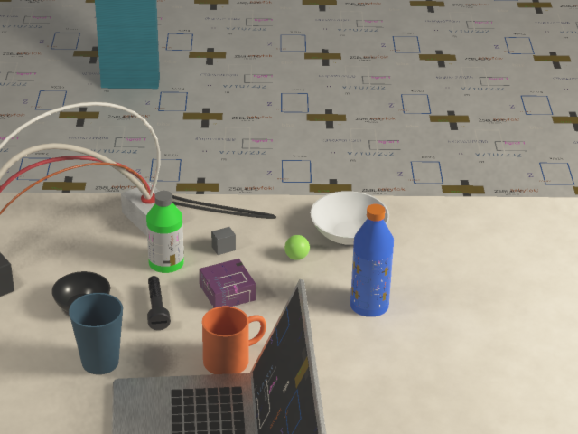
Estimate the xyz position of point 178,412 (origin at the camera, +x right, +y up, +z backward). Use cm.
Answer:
(-17.1, -30.2, -214.5)

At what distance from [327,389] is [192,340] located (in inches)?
9.74

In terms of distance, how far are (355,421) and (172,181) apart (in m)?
1.849

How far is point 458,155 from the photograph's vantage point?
403.4 cm

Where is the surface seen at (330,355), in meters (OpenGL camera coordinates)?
(0.067, -0.227, -2.277)

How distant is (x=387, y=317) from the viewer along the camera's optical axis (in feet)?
7.733

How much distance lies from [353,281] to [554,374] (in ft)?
1.196

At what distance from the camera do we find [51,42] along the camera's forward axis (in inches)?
178.27

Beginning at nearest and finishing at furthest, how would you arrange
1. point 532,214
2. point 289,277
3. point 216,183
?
point 289,277 < point 532,214 < point 216,183

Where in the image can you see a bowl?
(78,287)

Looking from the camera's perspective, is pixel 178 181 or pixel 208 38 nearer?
pixel 178 181

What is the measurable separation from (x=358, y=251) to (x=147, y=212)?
1.423 ft

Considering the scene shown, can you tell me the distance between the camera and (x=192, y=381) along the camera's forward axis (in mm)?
2205

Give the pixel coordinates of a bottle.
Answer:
(372,265)

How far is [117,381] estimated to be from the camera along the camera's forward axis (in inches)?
86.68

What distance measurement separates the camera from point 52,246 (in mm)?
2500

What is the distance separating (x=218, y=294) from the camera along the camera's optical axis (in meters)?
2.343

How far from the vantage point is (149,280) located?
7.830 feet
